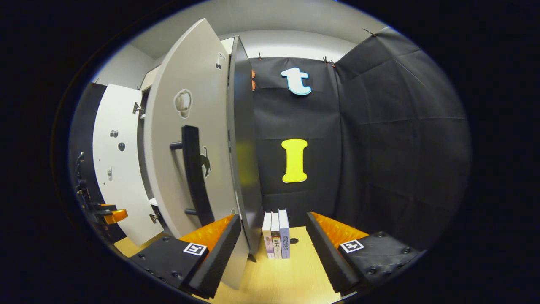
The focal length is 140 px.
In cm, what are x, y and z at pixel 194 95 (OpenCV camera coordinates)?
(-12.6, -11.4, 17.7)

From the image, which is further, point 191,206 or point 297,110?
point 297,110

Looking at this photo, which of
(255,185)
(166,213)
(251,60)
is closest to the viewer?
(166,213)

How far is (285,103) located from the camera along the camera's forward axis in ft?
2.57

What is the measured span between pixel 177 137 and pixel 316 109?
847mm

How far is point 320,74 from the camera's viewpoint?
78.7 centimetres

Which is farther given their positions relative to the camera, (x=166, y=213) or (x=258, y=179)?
(x=258, y=179)

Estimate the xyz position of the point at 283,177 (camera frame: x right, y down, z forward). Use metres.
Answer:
(0.082, 0.153, 0.795)

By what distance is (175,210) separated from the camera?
121 mm

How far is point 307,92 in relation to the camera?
78.7 cm

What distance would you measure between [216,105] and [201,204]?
0.23 meters

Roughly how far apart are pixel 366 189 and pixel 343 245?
764 mm

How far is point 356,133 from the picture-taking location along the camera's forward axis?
27.04 inches

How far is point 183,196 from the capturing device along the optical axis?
0.473 feet

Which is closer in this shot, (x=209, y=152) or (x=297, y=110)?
(x=209, y=152)

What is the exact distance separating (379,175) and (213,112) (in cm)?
76.7

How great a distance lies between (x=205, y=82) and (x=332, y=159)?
0.85 m

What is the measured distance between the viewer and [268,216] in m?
0.51

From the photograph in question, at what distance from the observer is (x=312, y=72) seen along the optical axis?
30.96 inches

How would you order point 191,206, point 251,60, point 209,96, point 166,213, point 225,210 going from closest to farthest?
1. point 166,213
2. point 191,206
3. point 209,96
4. point 225,210
5. point 251,60

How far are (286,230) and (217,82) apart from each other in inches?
21.38

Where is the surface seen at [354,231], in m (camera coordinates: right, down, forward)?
(0.071, 0.072, 0.078)

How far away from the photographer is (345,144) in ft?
2.61
